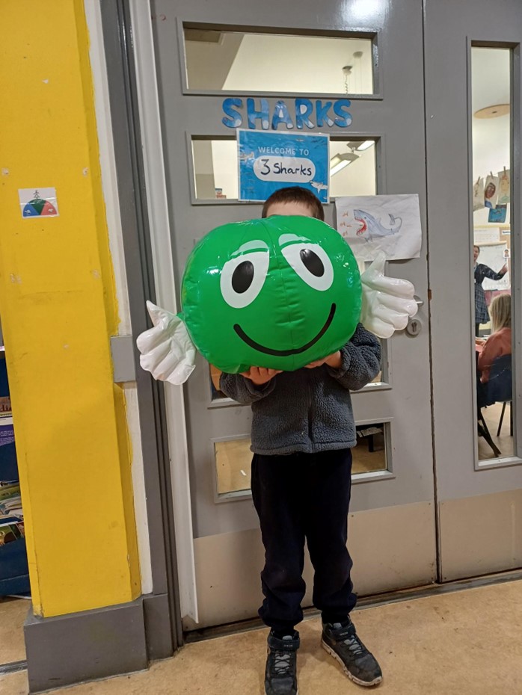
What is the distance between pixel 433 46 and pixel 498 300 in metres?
0.84

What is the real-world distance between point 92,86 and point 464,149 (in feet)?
3.71

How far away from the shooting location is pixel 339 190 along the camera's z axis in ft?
4.84

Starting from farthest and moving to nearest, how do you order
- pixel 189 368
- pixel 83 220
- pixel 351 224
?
pixel 351 224
pixel 83 220
pixel 189 368

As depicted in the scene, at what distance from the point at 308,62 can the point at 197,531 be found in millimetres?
1507

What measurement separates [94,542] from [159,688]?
0.42 meters

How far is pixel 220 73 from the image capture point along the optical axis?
138 cm

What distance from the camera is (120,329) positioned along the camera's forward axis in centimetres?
130

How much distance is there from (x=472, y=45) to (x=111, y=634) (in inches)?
82.0

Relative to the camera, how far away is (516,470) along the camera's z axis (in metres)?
1.67

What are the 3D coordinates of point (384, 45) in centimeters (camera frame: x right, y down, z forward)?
(38, -92, 144)

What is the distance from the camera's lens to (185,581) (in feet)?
4.72

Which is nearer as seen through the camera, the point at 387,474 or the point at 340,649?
the point at 340,649

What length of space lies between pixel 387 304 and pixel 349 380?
223 mm

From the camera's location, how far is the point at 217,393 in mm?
1453

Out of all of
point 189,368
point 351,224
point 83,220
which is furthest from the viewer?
point 351,224

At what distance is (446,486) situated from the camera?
161 centimetres

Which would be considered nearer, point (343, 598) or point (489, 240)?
point (343, 598)

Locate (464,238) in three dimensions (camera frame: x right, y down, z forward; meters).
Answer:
(0.67, -0.36, 1.55)

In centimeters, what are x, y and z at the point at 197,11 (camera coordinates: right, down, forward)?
(-18, -93, 131)

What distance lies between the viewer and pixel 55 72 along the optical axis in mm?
1181

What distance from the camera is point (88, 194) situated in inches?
48.1

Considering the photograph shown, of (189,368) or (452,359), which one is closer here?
(189,368)
